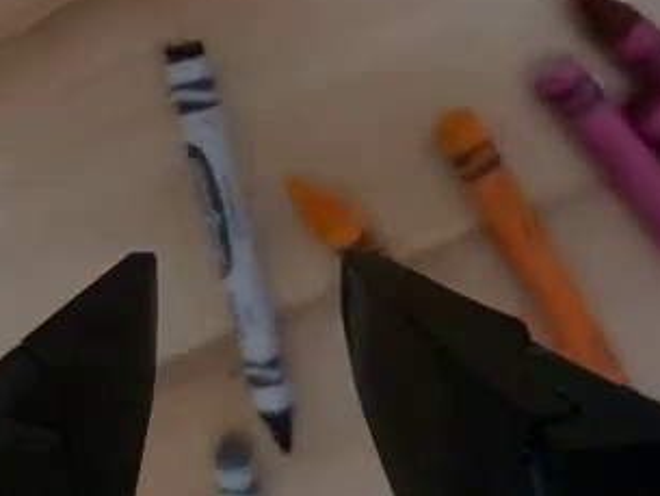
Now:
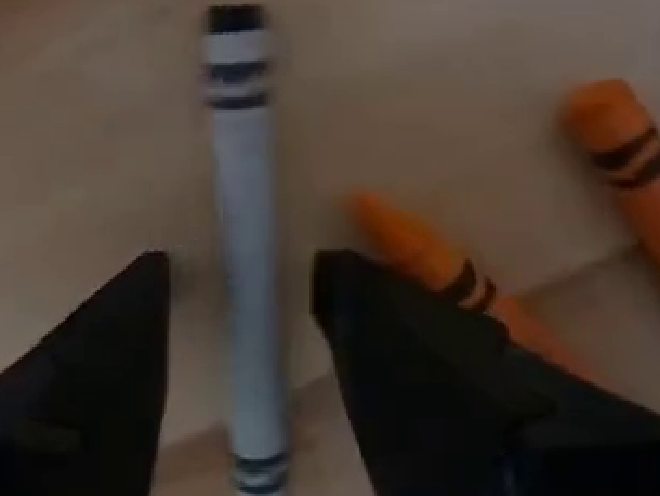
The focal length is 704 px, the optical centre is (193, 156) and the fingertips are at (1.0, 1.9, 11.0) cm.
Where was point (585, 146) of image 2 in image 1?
[445, 152]
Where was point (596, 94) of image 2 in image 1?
[452, 117]
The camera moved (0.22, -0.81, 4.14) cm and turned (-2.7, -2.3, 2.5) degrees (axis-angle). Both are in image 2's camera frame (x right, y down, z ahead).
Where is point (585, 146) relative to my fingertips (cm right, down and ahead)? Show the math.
In image 1: (445, 152)
Lens distortion: small
Corrected for the turn = (445, 152) rotated by (2.7, 2.3, -2.5) degrees = (477, 107)
Shift in x = 477 - 585 = -108 px
Pixels from centre = 477 - 193 = 284 px
Depth = (focal length * move right - pixels from centre * move ahead) / shift = (704 * 0.22 - 284 * 4.14) / (-108) = (154.88 - 1175.76) / (-108) = -1020.88 / (-108) = 9.5 cm
Right of the camera = (x - centre x) * depth / focal length = (585 - 193) * 9.5 / 704 = 5.3 cm
Down from the camera = (y - centre y) * depth / focal length = (146 - 156) * 9.5 / 704 = -0.1 cm
Offset = (right, down, depth) - fingertips = (5.3, -0.1, 9.5) - (1.0, 1.9, 11.0) = (4.3, -2.0, -1.5) cm
Between the fingers? no
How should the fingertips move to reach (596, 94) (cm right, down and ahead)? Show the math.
In image 1: (452, 117)
Lens distortion: small
Corrected for the turn = (452, 117) rotated by (2.7, 2.3, -2.5) degrees = (483, 71)
Shift in x = 483 - 596 = -113 px
Pixels from centre = 483 - 193 = 290 px
Depth = (focal length * move right - pixels from centre * move ahead) / shift = (704 * 0.22 - 290 * 4.14) / (-113) = (154.88 - 1200.6) / (-113) = -1045.72 / (-113) = 9.3 cm
Right of the camera = (x - centre x) * depth / focal length = (596 - 193) * 9.3 / 704 = 5.3 cm
Down from the camera = (y - centre y) * depth / focal length = (94 - 156) * 9.3 / 704 = -0.8 cm
Offset = (right, down, depth) - fingertips = (5.3, -0.8, 9.3) - (1.0, 1.9, 11.0) = (4.3, -2.7, -1.7) cm
Between the fingers? no
